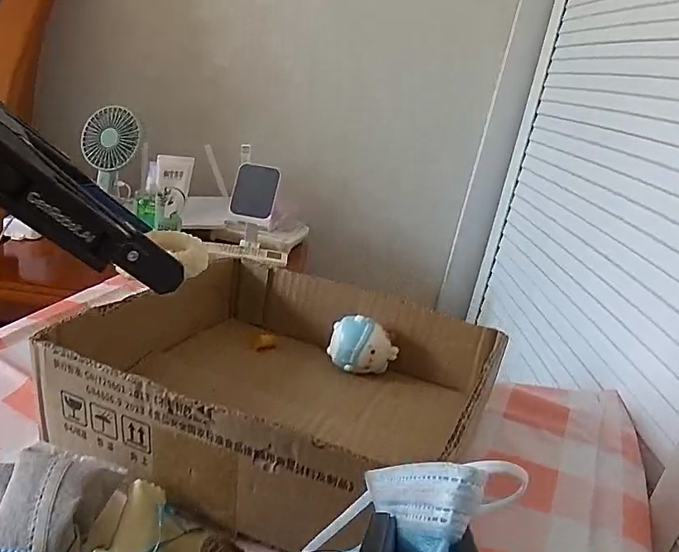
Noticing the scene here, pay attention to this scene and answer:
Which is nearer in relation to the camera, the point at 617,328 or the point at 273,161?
the point at 617,328

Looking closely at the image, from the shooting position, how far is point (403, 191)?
3.744ft

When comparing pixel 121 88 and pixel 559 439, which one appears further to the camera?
pixel 121 88

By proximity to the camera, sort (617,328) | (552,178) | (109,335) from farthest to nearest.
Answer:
1. (552,178)
2. (617,328)
3. (109,335)

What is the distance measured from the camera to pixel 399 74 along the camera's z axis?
1.07 metres

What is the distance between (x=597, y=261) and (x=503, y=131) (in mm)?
458

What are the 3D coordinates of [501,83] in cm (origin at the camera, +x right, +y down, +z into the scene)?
(28.1, -35.8, 106.1)

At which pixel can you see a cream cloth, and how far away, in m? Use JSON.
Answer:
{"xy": [136, 516], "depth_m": 0.293}

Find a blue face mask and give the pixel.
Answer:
(425, 492)

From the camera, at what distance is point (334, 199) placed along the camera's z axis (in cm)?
114.6

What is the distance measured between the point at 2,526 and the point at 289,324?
329 mm

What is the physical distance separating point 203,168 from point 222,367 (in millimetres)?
703

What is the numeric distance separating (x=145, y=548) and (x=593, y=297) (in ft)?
1.92

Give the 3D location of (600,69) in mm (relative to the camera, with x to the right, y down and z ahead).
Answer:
(349, -301, 778)

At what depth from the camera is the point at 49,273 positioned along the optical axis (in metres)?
0.79

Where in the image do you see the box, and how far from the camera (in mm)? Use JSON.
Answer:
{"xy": [243, 434], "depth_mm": 294}

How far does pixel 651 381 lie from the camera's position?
53.1cm

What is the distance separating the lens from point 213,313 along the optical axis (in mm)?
547

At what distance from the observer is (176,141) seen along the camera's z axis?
1099mm

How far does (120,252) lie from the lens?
9.12 inches
